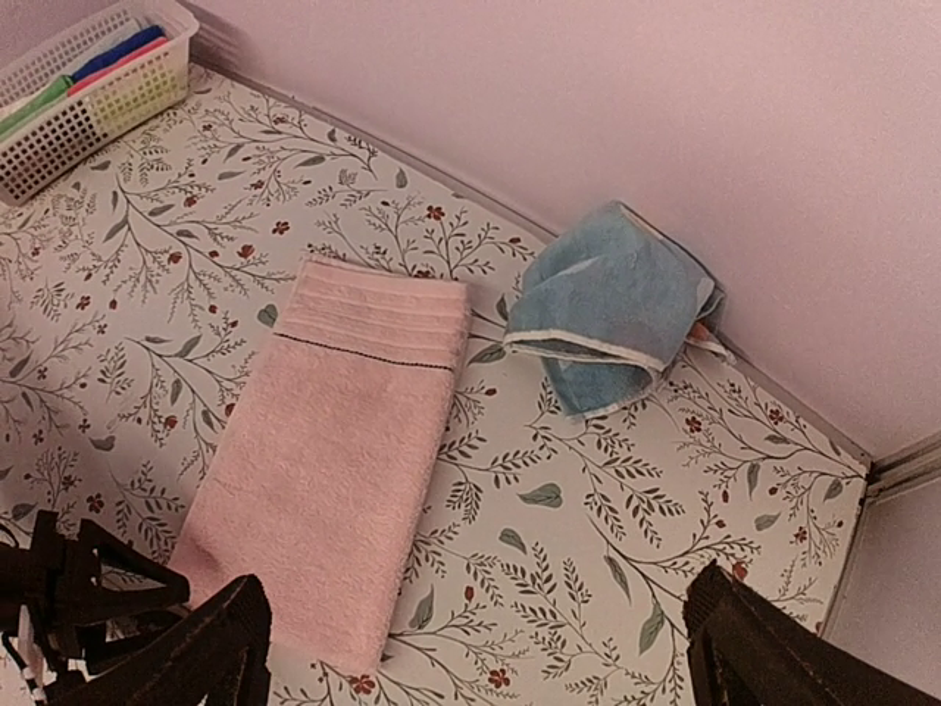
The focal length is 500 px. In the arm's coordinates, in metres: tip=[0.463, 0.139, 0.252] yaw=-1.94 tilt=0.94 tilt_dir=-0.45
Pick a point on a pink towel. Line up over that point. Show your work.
Pink towel: pixel (312, 493)
Where the gripper would land: (440, 602)
Gap right in the picture ≈ -0.091 m
Gap up in the picture ≈ 0.073 m
Picture right, in the arm's axes = (cos(yaw), sin(yaw)) = (cos(-1.94), sin(-1.94)) = (-0.361, -0.933)
Picture up, in the arm's axes = (-sin(yaw), cos(yaw)) = (0.933, -0.361)
Move = gap right × picture right + gap up × picture up = -0.091 × (-0.361, -0.933) + 0.073 × (0.933, -0.361) = (0.101, 0.059) m
Target = tip + move = (0.463, 0.139) + (0.101, 0.059) = (0.564, 0.198) m
Length of the move = √(0.101² + 0.059²) = 0.117 m
Lined up to begin with (within 0.02 m)? 0.117 ≥ 0.02, so no
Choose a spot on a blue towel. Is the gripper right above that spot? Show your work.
Blue towel: pixel (612, 300)
Where the gripper would land: (440, 602)
Gap right in the picture ≈ 0.119 m
Gap up in the picture ≈ 0.198 m
Picture right, in the arm's axes = (cos(yaw), sin(yaw)) = (cos(-1.94), sin(-1.94)) = (-0.361, -0.933)
Picture up, in the arm's axes = (-sin(yaw), cos(yaw)) = (0.933, -0.361)
Move = gap right × picture right + gap up × picture up = 0.119 × (-0.361, -0.933) + 0.198 × (0.933, -0.361) = (0.142, -0.183) m
Target = tip + move = (0.463, 0.139) + (0.142, -0.183) = (0.605, -0.044) m
Length of the move = √(0.142² + (-0.183)²) = 0.232 m
Lined up (within 0.02 m)? 0.232 ≥ 0.02, so no
